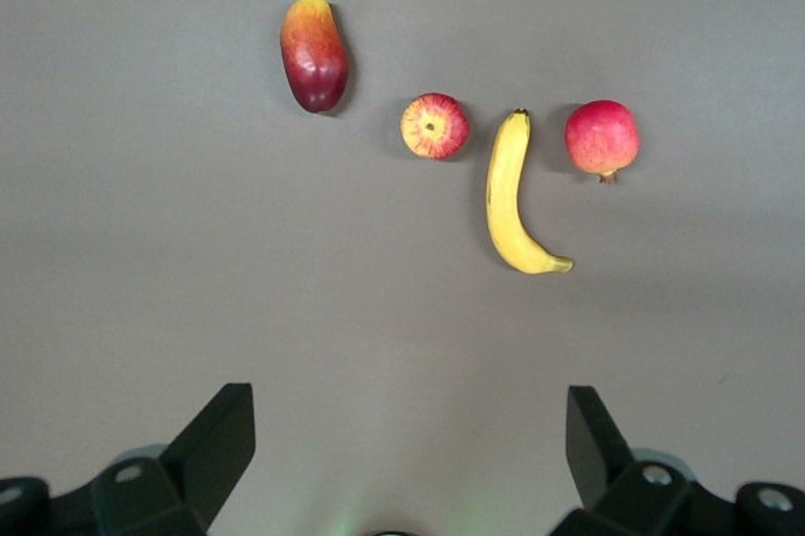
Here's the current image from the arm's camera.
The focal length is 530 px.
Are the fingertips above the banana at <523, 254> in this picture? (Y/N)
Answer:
N.
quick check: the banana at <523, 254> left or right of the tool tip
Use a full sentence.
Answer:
Measured against the claw, the banana at <523, 254> lies right.
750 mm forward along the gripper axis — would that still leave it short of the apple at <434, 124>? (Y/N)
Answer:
N
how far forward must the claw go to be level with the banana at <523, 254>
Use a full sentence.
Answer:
The fingertips would draw level with the banana at <523, 254> after a forward move of 17.0 in.
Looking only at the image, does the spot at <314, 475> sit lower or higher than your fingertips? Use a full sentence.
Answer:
The spot at <314, 475> is lower in the image.
